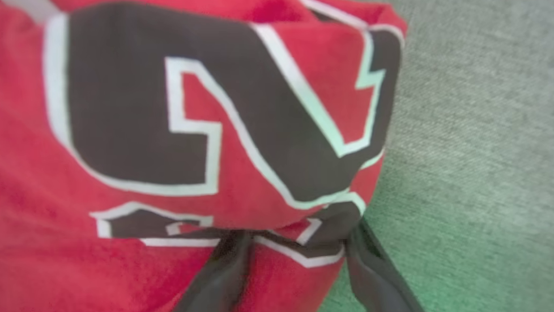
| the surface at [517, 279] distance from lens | 8 cm. |
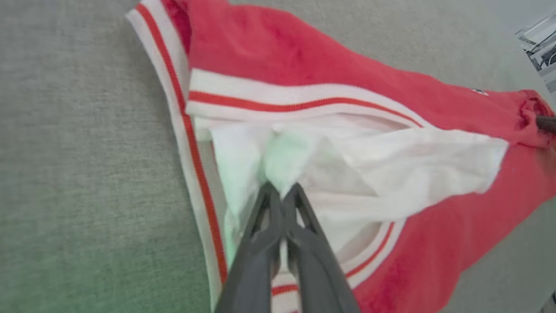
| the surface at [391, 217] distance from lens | 16 cm. |
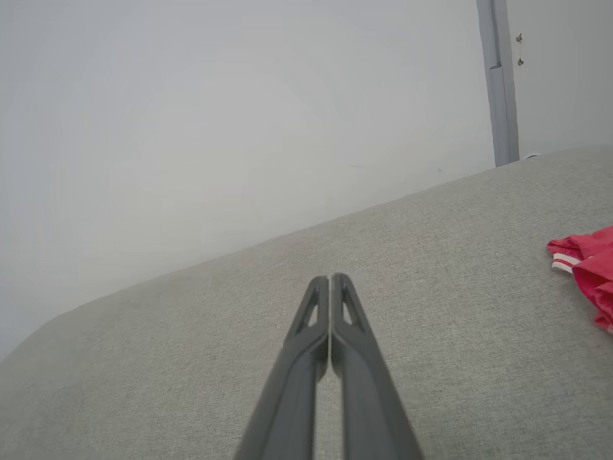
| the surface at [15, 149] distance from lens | 62 cm. |
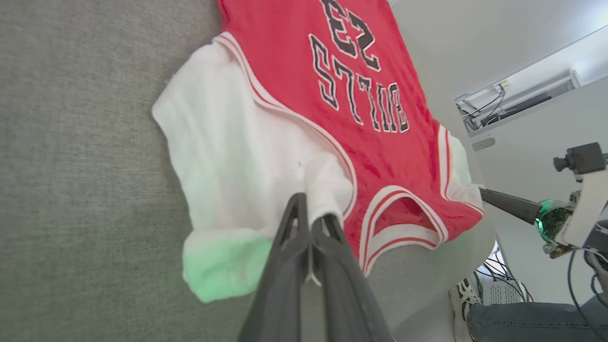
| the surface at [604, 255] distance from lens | 30 cm. |
